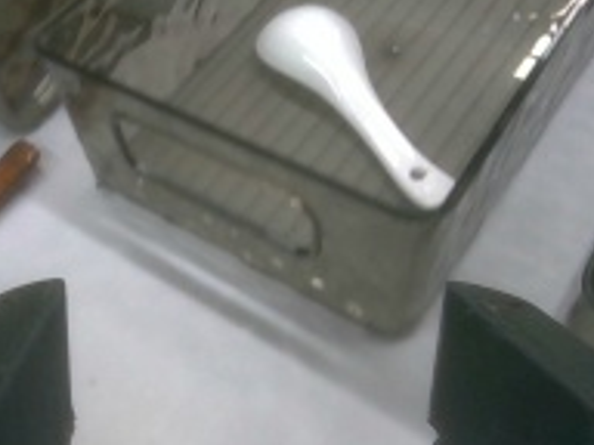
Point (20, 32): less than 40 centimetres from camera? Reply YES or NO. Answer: YES.
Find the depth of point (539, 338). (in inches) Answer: About 3.4 inches from the camera.
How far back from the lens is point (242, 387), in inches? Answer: Estimated at 9.2 inches.
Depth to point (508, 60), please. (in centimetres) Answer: Its depth is about 31.9 centimetres.
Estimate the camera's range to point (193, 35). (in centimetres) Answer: Looks like 31.2 centimetres.
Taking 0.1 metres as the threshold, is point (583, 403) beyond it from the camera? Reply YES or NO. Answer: NO.
